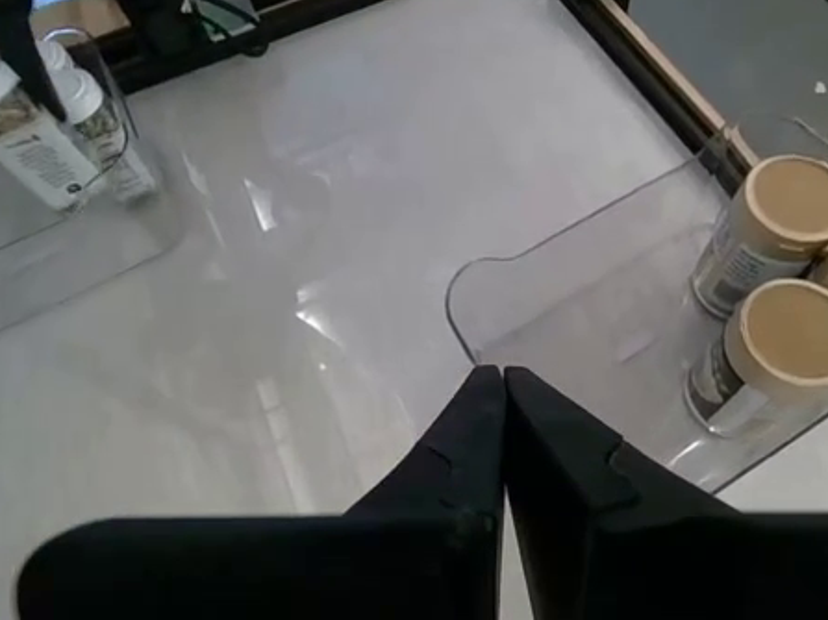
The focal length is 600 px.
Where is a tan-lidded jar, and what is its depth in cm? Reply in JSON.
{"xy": [791, 211], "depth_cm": 33.4}
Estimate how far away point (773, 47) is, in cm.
172.1
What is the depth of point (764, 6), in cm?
180.3
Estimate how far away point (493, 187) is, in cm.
49.7
